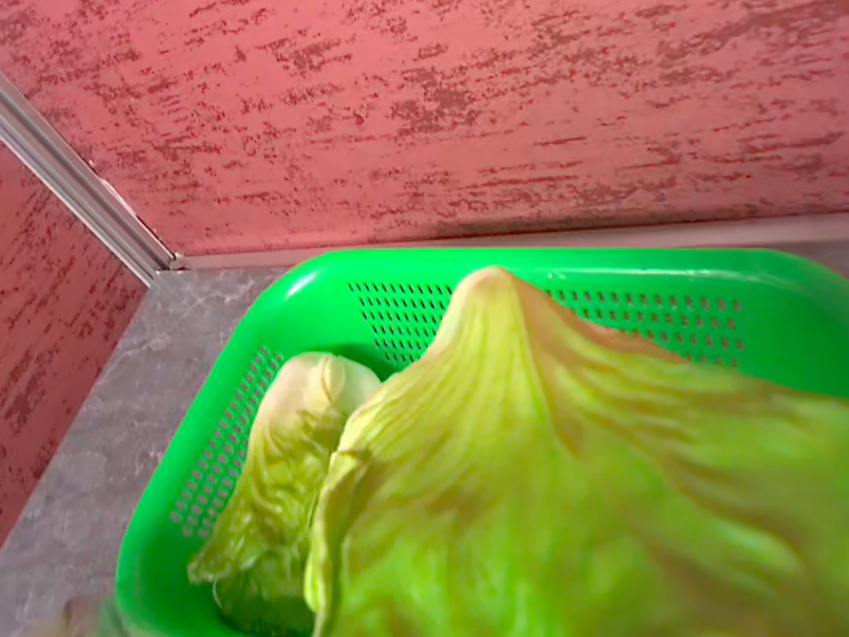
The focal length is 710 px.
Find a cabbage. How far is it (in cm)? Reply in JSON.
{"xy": [247, 564], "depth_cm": 37.8}
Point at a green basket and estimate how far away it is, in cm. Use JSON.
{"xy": [762, 313], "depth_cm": 33.1}
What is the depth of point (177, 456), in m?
0.47
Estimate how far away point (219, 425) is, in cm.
48.1
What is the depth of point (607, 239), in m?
0.52
